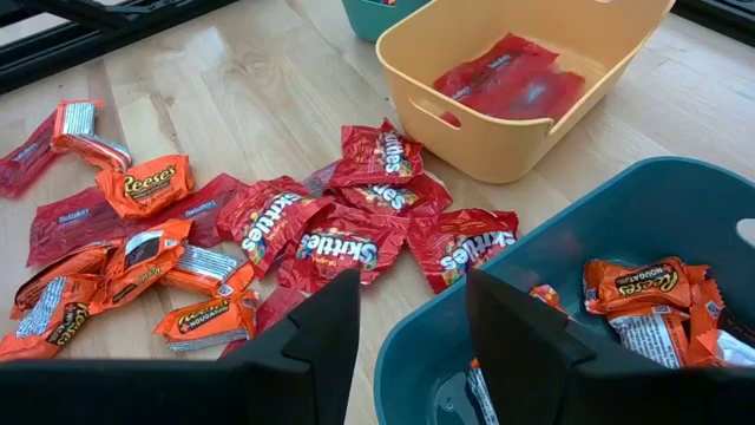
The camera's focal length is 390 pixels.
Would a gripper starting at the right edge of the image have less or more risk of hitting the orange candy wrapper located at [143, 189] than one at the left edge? Less
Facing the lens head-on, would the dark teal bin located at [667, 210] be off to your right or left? Left
